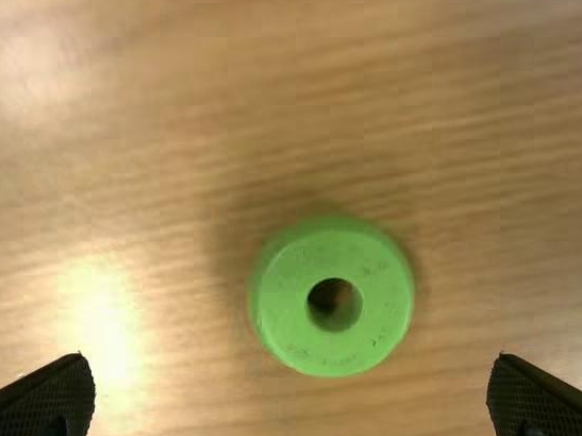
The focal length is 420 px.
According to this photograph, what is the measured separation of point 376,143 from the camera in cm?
14.3

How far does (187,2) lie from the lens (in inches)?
5.34

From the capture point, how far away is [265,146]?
14.2cm

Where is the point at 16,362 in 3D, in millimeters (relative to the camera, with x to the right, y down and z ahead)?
(-100, 53, 148)

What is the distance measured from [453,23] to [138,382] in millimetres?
168

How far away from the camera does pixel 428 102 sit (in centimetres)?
14.2

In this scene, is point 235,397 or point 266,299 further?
point 235,397

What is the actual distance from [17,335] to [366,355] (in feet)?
0.41

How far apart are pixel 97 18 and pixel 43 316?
10.5 cm

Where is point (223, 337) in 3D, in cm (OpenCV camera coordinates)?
(-2.4, 4.4, 14.9)

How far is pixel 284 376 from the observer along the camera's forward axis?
151mm

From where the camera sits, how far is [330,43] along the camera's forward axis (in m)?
0.14

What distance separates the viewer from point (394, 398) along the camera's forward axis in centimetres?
15.4

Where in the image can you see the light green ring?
(333, 345)

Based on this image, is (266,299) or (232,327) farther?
(232,327)

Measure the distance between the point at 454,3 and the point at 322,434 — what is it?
0.528ft

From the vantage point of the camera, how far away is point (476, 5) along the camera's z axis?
139mm
